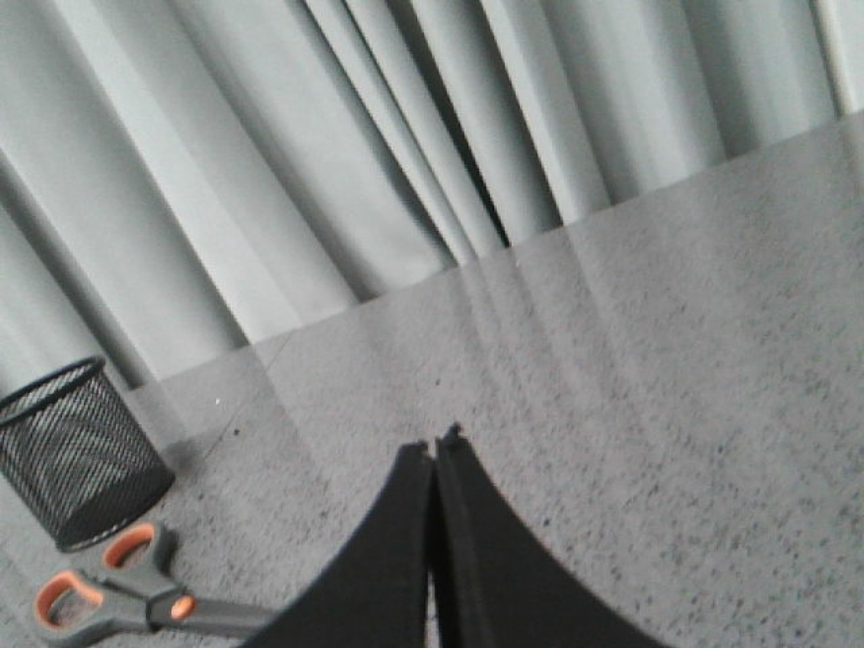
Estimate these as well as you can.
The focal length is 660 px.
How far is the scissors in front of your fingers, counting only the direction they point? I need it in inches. About 6.5 inches.
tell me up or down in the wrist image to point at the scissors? Down.
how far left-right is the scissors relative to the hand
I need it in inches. 6.0 inches to the left.
